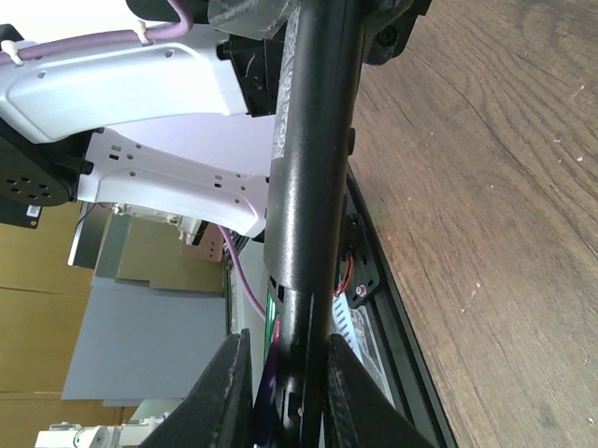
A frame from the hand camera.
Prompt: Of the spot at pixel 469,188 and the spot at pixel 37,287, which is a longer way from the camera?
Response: the spot at pixel 37,287

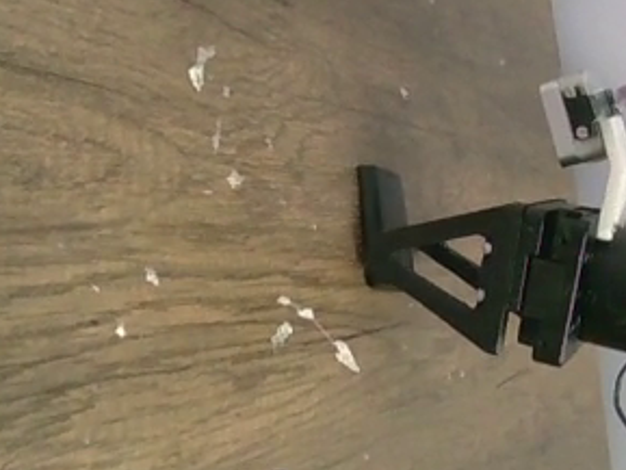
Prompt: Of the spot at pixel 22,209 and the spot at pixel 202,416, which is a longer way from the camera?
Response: the spot at pixel 202,416

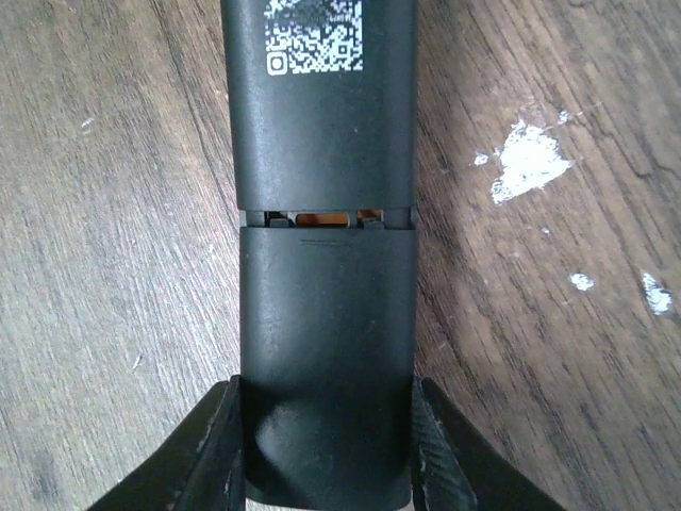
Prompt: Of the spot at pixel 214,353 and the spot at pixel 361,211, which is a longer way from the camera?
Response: the spot at pixel 214,353

